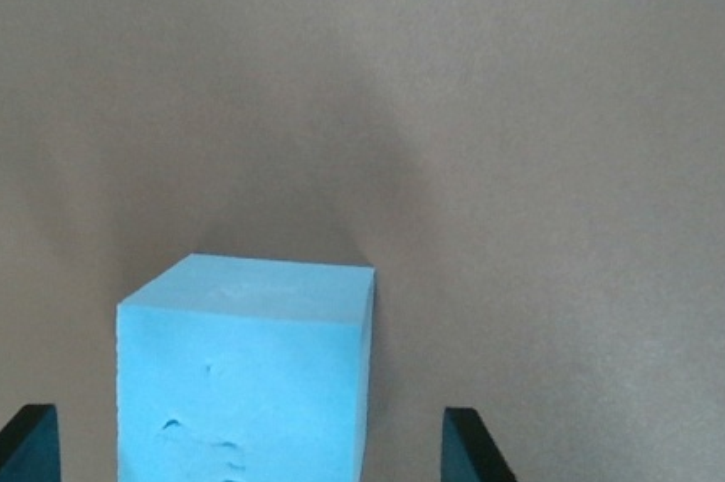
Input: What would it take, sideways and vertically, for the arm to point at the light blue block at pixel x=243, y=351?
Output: 0.1 cm to the left, 2.7 cm up
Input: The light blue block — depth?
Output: 15.4 cm
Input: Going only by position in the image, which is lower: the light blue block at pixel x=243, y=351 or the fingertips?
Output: the fingertips
